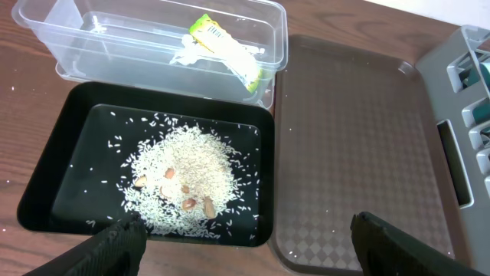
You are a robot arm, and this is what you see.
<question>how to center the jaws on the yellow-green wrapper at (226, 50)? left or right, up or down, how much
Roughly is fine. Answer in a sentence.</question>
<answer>To line the gripper up with the yellow-green wrapper at (226, 50), it should move 32mm to the left and 25mm up.</answer>
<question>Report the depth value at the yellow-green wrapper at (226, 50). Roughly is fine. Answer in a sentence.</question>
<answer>The yellow-green wrapper at (226, 50) appears at a camera distance of 384mm.</answer>
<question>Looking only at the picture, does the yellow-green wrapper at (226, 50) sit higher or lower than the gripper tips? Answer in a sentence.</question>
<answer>The yellow-green wrapper at (226, 50) is higher in the picture.</answer>
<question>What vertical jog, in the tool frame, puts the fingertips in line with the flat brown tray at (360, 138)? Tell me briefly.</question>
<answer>Go 111mm down.</answer>
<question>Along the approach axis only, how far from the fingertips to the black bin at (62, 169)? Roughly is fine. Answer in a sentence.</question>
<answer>Looking down the gripper's axis, the fingertips are behind the black bin at (62, 169) by 185mm.</answer>
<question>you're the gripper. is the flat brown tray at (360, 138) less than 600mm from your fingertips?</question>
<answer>yes</answer>
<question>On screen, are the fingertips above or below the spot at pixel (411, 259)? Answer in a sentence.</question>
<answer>In the image, the fingertips are above the spot at pixel (411, 259).</answer>
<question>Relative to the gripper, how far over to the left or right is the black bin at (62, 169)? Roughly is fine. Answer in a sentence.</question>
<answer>For the fingers to line up with the black bin at (62, 169), the hand should shift 228mm to the left.</answer>
